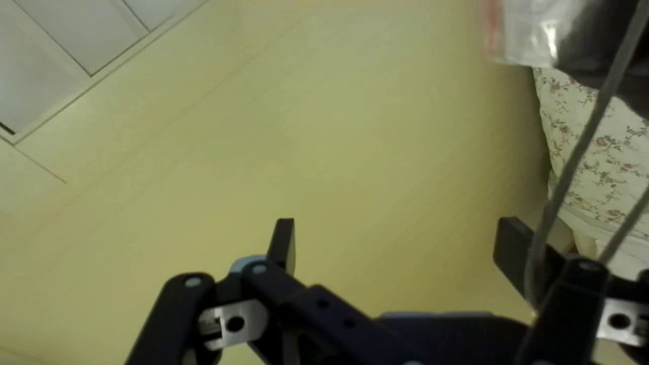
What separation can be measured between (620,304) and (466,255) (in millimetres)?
1939

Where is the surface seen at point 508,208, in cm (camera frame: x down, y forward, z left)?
(12.0, 193.9, -94.7)

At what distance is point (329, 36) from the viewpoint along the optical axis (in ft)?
3.304

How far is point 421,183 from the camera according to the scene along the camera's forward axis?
4.836ft

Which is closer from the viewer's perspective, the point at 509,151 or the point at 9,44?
the point at 9,44

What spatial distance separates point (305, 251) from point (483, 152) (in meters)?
0.908

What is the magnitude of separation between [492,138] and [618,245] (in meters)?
0.619

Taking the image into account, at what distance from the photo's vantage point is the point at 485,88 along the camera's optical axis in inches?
57.20

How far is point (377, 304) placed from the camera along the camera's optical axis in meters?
1.645

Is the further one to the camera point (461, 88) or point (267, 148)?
point (461, 88)

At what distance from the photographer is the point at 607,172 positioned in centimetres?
132.0

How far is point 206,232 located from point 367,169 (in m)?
0.564

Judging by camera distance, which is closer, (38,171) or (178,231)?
(38,171)

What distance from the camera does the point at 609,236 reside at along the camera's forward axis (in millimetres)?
1546

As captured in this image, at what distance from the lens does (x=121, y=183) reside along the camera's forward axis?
0.867 m

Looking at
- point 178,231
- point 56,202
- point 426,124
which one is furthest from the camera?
point 426,124

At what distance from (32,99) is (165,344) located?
2.837ft

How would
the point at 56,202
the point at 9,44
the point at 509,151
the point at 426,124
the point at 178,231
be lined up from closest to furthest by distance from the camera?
1. the point at 9,44
2. the point at 56,202
3. the point at 178,231
4. the point at 426,124
5. the point at 509,151

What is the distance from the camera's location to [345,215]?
1.301 metres

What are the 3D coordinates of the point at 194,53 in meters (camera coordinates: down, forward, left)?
(-0.297, 0.839, 0.300)

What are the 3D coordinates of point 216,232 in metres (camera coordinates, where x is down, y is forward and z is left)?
(0.135, 1.049, 0.312)

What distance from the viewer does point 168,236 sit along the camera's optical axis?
981mm

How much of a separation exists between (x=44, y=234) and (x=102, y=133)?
0.266m
